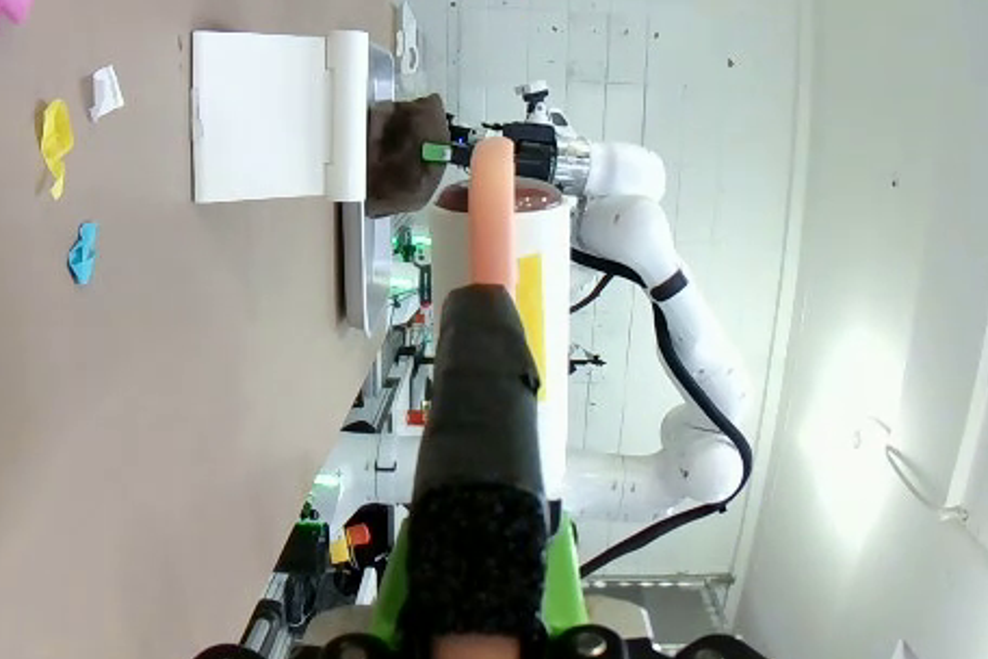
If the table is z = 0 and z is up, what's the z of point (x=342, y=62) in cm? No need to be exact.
8
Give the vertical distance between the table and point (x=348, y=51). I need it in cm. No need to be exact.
9
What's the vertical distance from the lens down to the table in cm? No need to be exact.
18
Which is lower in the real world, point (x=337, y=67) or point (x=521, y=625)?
point (x=337, y=67)
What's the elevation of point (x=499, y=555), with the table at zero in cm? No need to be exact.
18
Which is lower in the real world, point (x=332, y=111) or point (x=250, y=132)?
point (x=250, y=132)
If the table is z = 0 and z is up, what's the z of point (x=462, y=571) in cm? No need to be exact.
18
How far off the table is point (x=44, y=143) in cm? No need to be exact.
0
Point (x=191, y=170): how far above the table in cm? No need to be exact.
0
